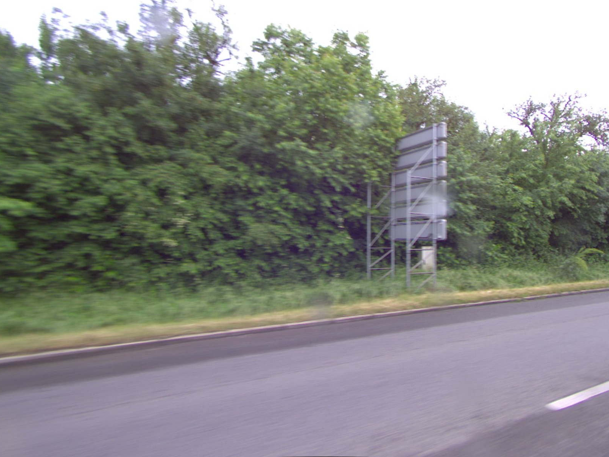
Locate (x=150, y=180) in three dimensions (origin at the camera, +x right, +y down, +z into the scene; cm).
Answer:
(-381, -115, 956)

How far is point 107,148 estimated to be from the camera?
905cm

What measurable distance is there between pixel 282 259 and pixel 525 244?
12704 mm

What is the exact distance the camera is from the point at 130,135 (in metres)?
9.59

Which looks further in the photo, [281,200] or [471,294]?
[281,200]

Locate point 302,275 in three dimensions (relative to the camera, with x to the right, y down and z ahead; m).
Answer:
(-0.07, 1.35, 11.28)

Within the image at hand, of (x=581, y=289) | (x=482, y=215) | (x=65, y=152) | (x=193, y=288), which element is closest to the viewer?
(x=65, y=152)

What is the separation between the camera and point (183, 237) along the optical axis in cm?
1006

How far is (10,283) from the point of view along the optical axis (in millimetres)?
8250

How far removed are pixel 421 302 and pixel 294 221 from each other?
456 centimetres

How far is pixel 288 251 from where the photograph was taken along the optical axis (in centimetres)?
1184

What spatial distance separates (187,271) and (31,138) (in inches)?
175

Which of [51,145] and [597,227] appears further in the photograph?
[597,227]

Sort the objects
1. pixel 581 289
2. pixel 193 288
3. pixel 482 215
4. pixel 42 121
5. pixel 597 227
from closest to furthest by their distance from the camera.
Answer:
pixel 42 121 < pixel 193 288 < pixel 581 289 < pixel 482 215 < pixel 597 227

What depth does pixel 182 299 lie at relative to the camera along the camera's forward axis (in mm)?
8373

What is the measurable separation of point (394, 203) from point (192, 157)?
7.59 m

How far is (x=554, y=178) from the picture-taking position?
17.2 m

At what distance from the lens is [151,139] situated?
1054cm

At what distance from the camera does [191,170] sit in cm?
1002

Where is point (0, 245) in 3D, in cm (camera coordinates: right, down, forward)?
(-593, 33, 772)

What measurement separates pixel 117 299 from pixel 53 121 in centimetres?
404

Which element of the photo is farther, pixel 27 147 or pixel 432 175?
pixel 432 175

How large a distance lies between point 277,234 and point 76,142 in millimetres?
5307
